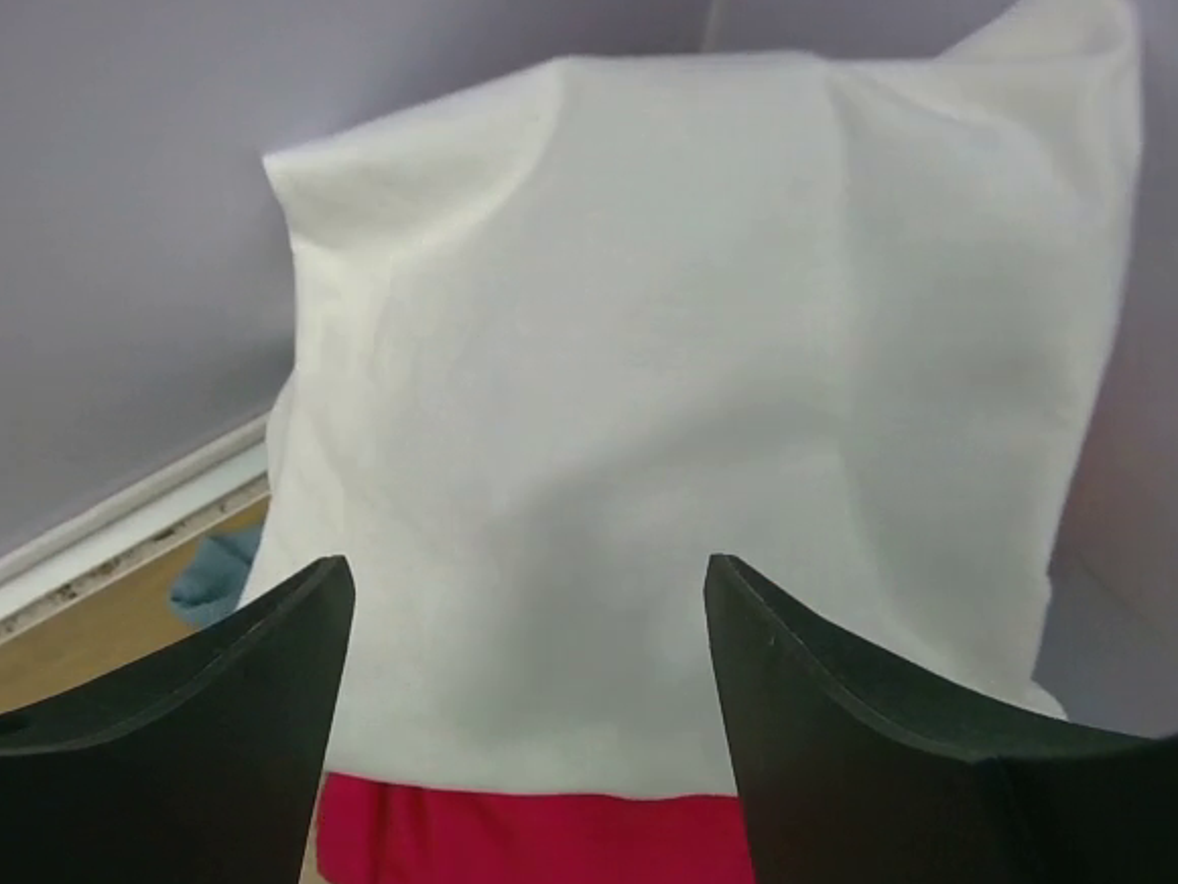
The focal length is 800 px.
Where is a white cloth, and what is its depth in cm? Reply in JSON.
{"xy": [644, 316], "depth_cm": 22.9}
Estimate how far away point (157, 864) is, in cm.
7.7
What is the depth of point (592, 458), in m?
0.23
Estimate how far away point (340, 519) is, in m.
0.26
